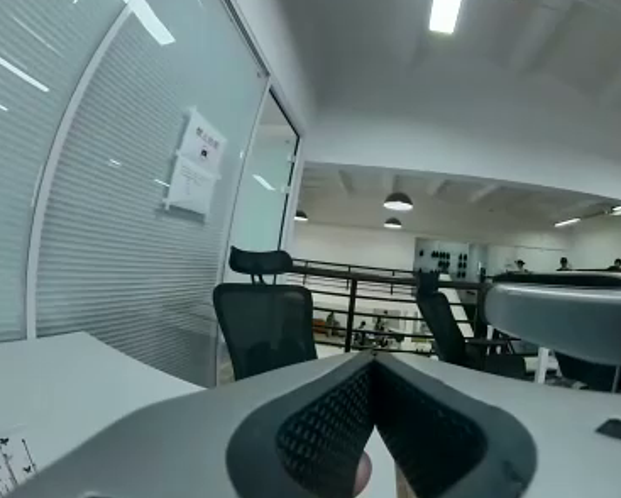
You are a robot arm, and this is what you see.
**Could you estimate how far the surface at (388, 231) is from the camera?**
Around 4068 millimeters.

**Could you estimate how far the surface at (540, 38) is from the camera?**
Around 1481 millimeters.

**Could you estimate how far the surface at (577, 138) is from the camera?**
Around 1896 millimeters.

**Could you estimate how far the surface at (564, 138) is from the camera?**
Around 1957 millimeters.

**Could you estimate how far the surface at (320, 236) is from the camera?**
Around 4374 millimeters.

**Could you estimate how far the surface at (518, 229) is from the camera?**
Around 3451 millimeters.

